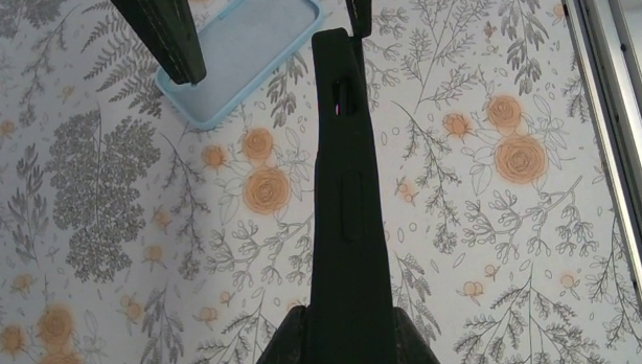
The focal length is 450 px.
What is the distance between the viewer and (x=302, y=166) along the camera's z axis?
1.227 feet

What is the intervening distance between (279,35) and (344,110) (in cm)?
31.9

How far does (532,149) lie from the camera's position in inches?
13.69

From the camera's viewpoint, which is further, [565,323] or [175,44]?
[565,323]

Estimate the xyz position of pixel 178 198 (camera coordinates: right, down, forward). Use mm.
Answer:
(-119, 13, 385)

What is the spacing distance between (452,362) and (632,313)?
0.132 m

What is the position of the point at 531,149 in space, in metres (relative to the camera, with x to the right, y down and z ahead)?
(0.166, -0.026, 0.348)

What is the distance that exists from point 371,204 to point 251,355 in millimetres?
299

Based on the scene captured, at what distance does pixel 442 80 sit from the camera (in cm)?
37.1

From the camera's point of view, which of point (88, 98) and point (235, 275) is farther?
point (88, 98)

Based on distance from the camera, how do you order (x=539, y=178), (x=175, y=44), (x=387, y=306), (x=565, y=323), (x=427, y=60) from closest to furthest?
1. (x=387, y=306)
2. (x=175, y=44)
3. (x=565, y=323)
4. (x=539, y=178)
5. (x=427, y=60)

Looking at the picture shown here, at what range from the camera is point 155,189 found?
0.390 m

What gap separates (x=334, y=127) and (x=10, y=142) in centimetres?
43.3

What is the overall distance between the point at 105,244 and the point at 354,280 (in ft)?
1.197

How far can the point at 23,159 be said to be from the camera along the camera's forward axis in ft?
1.368

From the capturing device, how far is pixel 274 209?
370 millimetres

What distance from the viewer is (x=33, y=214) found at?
15.87 inches

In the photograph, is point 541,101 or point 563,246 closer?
point 563,246

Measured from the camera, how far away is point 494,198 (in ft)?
1.130

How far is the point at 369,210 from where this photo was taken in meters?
0.084

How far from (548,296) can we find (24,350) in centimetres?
41.3

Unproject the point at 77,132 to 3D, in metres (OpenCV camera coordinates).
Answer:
(-0.219, -0.045, 0.414)

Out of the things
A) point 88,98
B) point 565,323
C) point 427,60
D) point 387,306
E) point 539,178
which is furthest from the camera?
point 88,98
